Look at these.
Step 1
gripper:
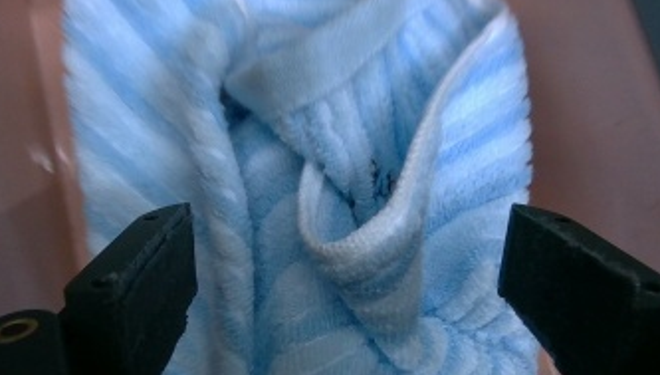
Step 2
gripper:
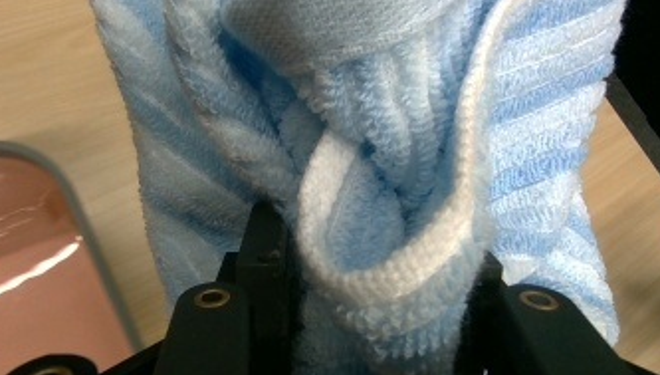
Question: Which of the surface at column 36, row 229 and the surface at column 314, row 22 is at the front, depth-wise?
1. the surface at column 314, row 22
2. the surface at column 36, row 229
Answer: 1.

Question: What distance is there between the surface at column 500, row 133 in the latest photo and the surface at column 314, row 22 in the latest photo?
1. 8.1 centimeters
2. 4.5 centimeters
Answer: 2.

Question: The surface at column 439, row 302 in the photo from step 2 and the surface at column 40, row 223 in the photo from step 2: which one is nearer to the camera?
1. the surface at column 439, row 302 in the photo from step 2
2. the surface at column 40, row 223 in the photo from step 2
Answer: 1.

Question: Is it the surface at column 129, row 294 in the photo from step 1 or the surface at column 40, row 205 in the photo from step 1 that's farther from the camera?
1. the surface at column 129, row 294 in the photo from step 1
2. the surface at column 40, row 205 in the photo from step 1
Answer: 2.

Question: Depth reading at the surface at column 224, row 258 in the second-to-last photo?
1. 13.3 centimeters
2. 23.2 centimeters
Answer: 1.

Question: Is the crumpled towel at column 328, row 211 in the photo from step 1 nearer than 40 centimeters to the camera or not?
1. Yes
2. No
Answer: 1.

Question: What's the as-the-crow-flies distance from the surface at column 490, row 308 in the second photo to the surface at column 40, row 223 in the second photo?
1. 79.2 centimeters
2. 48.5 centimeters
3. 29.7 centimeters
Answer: 3.

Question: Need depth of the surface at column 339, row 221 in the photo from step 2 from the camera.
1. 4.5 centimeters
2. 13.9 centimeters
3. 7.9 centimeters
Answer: 3.

